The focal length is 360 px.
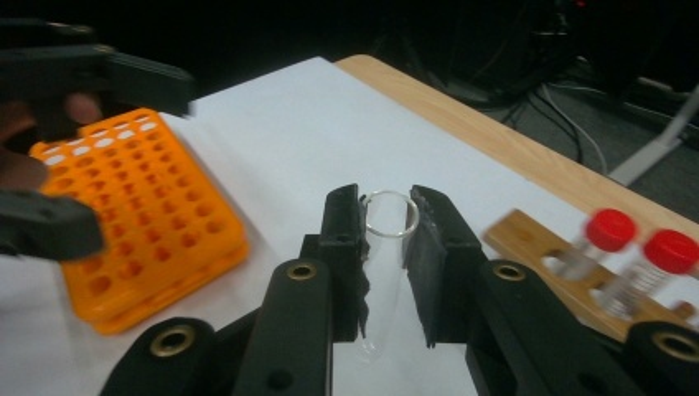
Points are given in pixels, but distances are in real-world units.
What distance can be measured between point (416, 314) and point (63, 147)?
1.265 ft

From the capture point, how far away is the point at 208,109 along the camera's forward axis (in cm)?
50.1

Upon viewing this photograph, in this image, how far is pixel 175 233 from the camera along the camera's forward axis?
0.929 ft

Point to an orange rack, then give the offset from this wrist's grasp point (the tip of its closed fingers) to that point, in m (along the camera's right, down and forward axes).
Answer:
(140, 216), offset (-0.183, 0.010, 0.187)

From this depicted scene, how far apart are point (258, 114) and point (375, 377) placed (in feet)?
1.20

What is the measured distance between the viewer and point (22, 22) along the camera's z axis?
16.7 centimetres

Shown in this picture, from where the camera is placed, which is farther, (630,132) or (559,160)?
(630,132)

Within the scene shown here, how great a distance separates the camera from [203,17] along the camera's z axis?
1.01m

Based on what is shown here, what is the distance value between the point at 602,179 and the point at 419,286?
432 mm

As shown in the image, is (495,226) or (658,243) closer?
(658,243)

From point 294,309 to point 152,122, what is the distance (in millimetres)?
417

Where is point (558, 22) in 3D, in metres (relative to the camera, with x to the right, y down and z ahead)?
(0.951, -0.796, 1.617)

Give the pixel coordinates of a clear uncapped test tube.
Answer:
(383, 273)

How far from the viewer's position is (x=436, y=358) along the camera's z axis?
10.14 inches

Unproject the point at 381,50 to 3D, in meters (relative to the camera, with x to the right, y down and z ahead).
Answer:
(0.143, -0.643, 1.567)

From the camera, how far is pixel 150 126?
0.40 m

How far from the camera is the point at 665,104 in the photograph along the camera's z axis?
1.63 m

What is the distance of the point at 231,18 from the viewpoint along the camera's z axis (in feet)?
3.52

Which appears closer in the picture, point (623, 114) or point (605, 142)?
point (605, 142)
